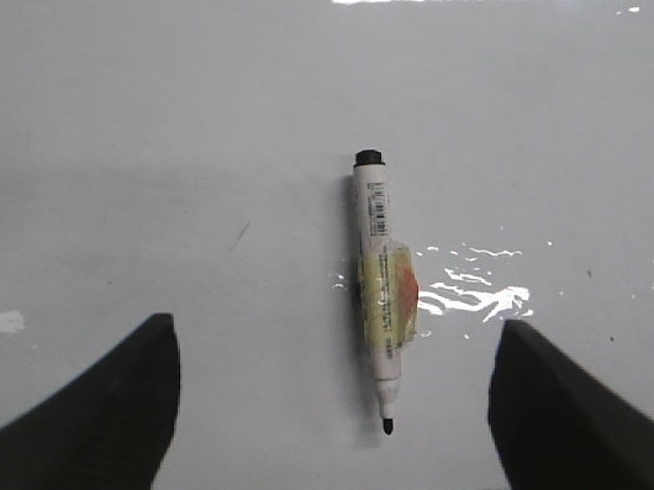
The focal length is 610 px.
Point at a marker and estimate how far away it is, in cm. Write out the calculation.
Location: (372, 201)
Endpoints: (367, 151), (390, 434)
Apparent span = sqrt((390 - 367)**2 + (434 - 151)**2) = 284 px
True span ~ 13.2 cm
Depth = focal length * true span / apparent span = 610 * 13.2 / 284 = 28.4 cm
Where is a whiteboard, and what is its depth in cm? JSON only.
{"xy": [163, 96], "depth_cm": 31.0}
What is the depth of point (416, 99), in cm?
31.9
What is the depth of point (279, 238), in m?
0.31
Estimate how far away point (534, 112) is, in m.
0.32
